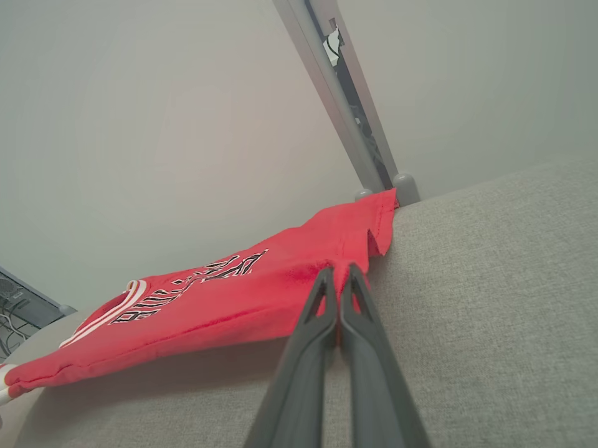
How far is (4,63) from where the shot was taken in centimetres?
51.4

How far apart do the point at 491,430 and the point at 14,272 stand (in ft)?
3.541

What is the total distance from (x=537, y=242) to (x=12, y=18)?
0.694m

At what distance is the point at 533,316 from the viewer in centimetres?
13.9

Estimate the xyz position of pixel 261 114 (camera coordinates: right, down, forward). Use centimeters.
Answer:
(-5.6, -17.0, 50.2)

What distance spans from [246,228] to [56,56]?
1.266 feet

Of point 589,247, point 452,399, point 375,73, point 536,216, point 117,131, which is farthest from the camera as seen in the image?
point 117,131

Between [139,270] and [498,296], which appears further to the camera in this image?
[139,270]

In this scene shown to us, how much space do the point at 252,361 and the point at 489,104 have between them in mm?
461

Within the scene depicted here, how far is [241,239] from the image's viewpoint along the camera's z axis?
0.664 meters

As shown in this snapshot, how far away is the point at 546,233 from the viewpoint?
0.173 meters

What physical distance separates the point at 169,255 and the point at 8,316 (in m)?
0.956

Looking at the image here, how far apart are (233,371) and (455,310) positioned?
0.154 m

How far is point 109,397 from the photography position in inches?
10.39

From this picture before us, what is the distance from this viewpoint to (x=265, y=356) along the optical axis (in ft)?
0.681

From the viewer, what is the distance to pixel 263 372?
198mm

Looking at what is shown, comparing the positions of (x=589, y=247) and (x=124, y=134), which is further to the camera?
(x=124, y=134)

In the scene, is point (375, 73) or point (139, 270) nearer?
point (375, 73)

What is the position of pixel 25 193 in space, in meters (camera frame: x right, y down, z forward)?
(-0.543, -0.060, 0.667)

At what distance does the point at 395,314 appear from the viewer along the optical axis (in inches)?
7.16

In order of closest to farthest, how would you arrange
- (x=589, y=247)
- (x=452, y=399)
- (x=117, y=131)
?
(x=452, y=399)
(x=589, y=247)
(x=117, y=131)

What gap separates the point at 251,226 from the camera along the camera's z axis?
639 mm

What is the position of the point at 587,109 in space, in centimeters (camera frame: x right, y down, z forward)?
(40.6, -16.5, 39.2)
